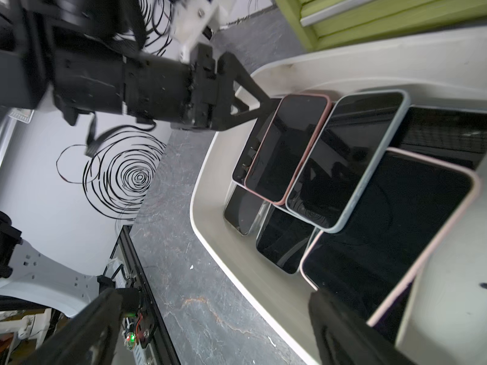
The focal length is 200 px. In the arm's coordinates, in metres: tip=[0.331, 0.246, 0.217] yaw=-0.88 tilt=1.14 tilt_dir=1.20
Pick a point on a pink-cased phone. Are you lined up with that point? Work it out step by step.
Pink-cased phone: pixel (308, 94)
Spot straight below the gripper: (339, 295)
Gap right in the picture ≈ 0.011 m (as if seen from straight overhead; perspective puts the point's pixel left of the landing spot)
Gap up in the picture ≈ 0.247 m
Picture right, in the arm's axes = (cos(yaw), sin(yaw)) = (cos(-0.88), sin(-0.88)) = (0.637, -0.771)
Picture up, in the arm's axes = (-sin(yaw), cos(yaw)) = (0.771, 0.637)
Move = gap right × picture right + gap up × picture up = 0.011 × (0.637, -0.771) + 0.247 × (0.771, 0.637) = (0.197, 0.149) m
Target = tip + move = (0.331, 0.246) + (0.197, 0.149) = (0.528, 0.395) m
Distance to move = √(0.197² + 0.149²) = 0.247 m
Lined up (within 0.02 m)? 0.247 ≥ 0.02, so no
